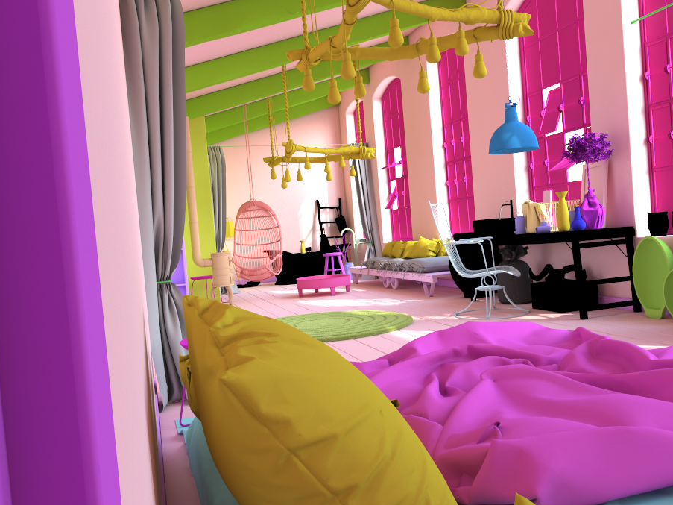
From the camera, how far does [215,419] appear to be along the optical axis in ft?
4.04

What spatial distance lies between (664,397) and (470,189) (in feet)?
25.8

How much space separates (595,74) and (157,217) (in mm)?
4688

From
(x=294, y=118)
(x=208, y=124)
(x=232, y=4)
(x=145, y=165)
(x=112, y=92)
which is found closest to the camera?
(x=112, y=92)

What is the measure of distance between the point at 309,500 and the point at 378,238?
1191cm

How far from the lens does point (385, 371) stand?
254 centimetres

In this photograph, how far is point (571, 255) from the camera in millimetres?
7246

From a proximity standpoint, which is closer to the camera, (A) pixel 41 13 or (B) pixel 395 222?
(A) pixel 41 13

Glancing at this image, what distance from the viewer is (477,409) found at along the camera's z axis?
2.11 meters

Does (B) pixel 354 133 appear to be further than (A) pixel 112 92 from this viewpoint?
Yes

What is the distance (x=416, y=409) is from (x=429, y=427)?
0.14m

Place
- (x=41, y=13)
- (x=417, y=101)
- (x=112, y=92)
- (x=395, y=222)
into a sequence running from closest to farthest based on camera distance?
(x=41, y=13) < (x=112, y=92) < (x=417, y=101) < (x=395, y=222)

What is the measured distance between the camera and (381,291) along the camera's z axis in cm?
1042

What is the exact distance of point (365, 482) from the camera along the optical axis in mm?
1294

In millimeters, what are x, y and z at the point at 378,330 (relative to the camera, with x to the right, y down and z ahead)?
(390, 731, 6164)

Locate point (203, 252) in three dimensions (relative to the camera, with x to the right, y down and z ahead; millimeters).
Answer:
(-2207, 0, 11008)

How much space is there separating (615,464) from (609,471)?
28 millimetres

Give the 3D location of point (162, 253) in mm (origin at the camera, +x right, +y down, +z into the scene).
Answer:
(-1127, 5, 4276)

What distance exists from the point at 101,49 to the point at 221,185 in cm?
1203

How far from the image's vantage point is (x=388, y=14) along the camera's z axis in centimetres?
870

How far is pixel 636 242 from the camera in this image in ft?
20.5

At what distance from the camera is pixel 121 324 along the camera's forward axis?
0.55 metres

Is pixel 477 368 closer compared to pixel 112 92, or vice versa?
pixel 112 92
